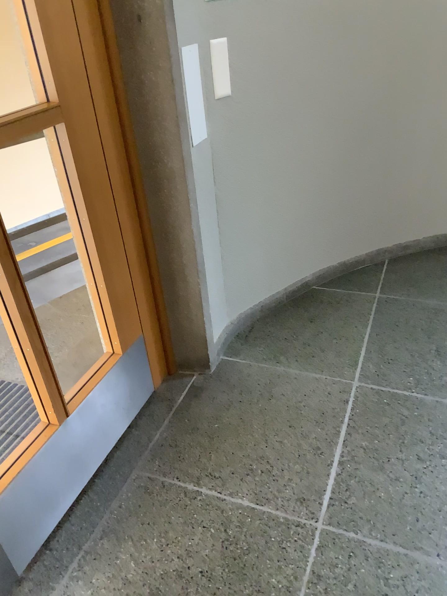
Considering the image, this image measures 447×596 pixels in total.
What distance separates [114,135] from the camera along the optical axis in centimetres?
166

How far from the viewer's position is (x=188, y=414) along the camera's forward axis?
2.03 m

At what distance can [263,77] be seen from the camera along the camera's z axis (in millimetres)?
2078

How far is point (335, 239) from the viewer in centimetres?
278

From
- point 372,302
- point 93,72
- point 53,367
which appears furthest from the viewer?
point 372,302

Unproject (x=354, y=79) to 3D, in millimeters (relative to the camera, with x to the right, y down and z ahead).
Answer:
(630, -1018, 2369)

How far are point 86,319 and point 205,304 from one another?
37.0 inches

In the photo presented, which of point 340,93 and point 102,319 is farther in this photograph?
point 340,93

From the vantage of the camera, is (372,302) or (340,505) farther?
(372,302)

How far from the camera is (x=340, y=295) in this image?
8.81ft

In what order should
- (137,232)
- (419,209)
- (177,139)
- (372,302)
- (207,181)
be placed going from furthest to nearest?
(419,209), (372,302), (207,181), (137,232), (177,139)

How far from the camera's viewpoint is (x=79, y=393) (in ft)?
5.47

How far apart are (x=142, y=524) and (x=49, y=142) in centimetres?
124

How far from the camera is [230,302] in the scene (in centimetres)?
242

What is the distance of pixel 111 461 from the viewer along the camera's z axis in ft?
6.06

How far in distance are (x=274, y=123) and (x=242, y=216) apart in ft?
1.43

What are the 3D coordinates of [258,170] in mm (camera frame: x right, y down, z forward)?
(163, -553, 2246)

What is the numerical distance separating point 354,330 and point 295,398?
56 cm

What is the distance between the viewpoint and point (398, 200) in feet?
9.33

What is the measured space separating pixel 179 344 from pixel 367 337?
2.96 ft

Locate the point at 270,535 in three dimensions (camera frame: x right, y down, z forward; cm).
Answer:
(15, 76, 153)

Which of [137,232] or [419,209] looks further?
[419,209]

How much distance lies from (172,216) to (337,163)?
110cm
